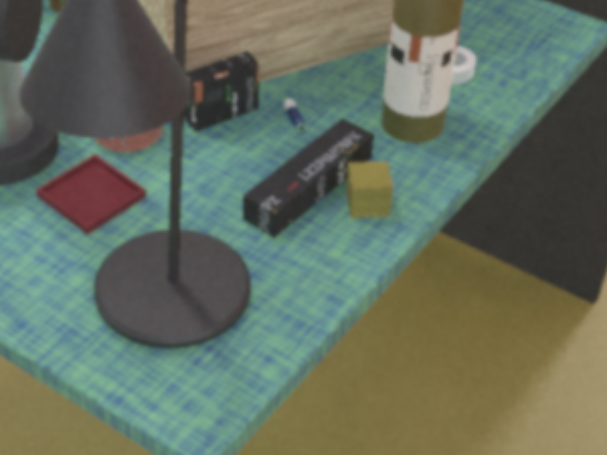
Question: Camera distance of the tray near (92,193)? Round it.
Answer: 1.3 metres

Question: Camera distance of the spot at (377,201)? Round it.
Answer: 1.3 metres

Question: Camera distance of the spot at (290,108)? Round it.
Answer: 1.4 metres

